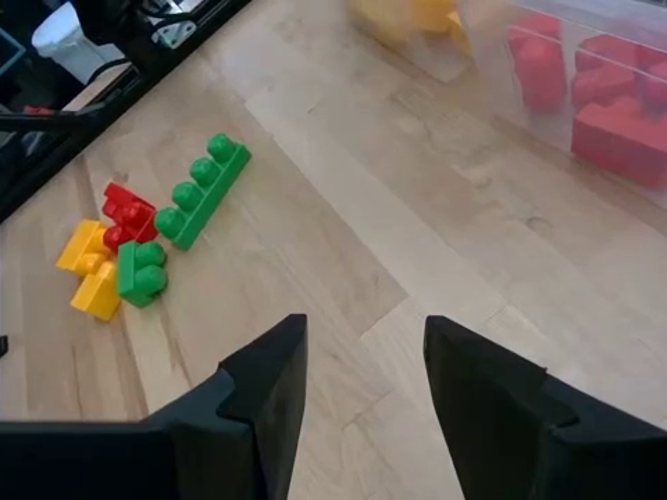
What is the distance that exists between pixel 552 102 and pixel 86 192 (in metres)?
0.600

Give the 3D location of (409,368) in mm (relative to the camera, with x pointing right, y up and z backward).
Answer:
(51, -81, -305)

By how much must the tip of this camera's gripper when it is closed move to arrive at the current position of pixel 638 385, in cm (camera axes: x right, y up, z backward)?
(15.8, -5.5, -13.5)

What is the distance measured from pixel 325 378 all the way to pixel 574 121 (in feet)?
0.799

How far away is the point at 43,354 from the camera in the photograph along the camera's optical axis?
49.4 centimetres

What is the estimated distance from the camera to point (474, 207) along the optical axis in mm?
344

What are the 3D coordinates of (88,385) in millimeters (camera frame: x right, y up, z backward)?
(-244, -134, -438)

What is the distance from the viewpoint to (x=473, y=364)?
0.079 meters

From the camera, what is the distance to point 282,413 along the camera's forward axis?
0.238ft

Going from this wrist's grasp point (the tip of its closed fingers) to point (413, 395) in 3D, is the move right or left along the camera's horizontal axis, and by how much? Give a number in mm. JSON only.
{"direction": "right", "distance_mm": 43}

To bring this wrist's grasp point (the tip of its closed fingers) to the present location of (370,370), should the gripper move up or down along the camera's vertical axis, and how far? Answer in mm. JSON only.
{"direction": "down", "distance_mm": 66}

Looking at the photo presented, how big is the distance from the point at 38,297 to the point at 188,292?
26.0 centimetres

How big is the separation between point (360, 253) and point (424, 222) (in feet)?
0.187

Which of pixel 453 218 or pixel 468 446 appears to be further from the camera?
pixel 453 218

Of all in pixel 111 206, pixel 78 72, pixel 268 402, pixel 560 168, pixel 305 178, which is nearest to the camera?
pixel 268 402

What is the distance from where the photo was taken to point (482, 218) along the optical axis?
335 millimetres

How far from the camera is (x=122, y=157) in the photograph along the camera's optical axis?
635mm

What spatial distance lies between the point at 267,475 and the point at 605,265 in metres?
0.284

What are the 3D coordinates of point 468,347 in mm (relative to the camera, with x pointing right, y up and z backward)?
(26, -19, -85)

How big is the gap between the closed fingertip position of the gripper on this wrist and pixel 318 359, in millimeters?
239

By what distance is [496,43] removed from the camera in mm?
296

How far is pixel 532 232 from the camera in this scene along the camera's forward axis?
31.3 centimetres

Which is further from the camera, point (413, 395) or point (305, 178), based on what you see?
point (305, 178)

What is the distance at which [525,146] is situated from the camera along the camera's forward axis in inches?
13.75

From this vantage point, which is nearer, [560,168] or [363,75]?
[560,168]

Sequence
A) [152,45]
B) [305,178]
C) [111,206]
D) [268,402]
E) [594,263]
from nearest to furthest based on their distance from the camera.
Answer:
[268,402], [594,263], [305,178], [111,206], [152,45]

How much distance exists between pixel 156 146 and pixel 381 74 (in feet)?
1.065
